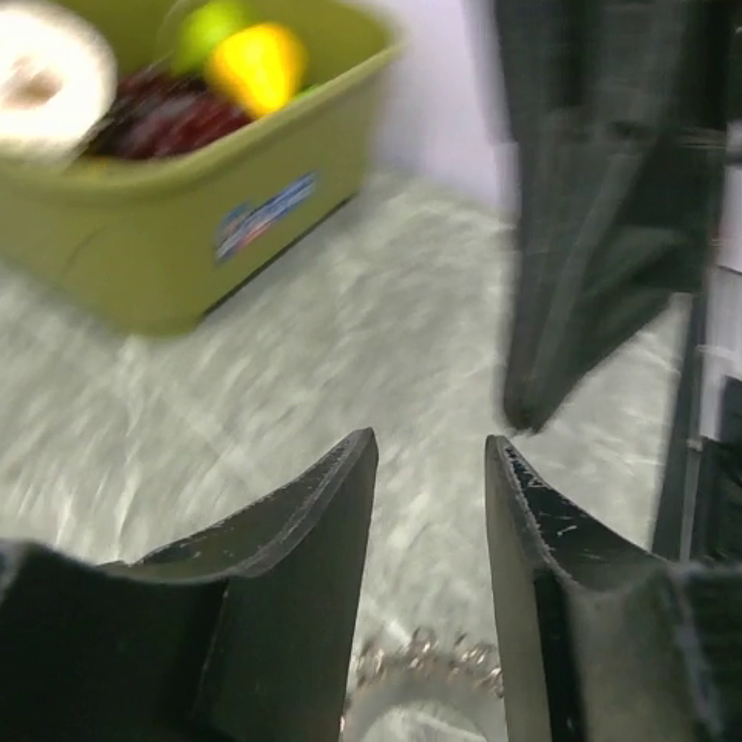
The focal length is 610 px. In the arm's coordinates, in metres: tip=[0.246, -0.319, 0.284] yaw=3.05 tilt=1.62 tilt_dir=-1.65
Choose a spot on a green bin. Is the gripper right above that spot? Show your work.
Green bin: at (147, 243)
Going straight down, the gripper lands at: (354, 715)
Gap right in the picture ~ -0.174 m
Gap up in the picture ~ 0.240 m
Picture right, in the arm's axes = (cos(yaw), sin(yaw)) = (cos(3.05), sin(3.05)) = (-0.996, 0.091)
Picture up, in the arm's axes = (-sin(yaw), cos(yaw)) = (-0.091, -0.996)
Move = gap right * picture right + gap up * picture up = -0.174 * (-0.996, 0.091) + 0.240 * (-0.091, -0.996) = (0.151, -0.255) m
New position = tip + move = (0.246, -0.319) + (0.151, -0.255) = (0.397, -0.574) m
Length of the move = sqrt(0.151**2 + (-0.255)**2) = 0.296 m
Lined up (within 0.02 m)? 0.296 >= 0.02, so no
